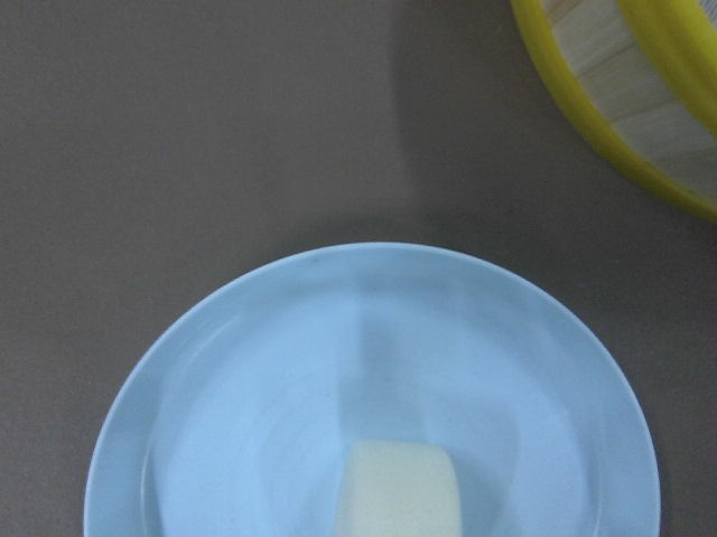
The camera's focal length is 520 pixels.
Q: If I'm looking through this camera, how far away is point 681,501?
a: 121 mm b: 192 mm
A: b
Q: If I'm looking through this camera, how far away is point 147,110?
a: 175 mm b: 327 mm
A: a
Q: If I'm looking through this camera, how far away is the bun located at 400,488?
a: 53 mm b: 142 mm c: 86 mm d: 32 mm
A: b
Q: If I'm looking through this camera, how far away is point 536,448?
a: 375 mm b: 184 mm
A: b
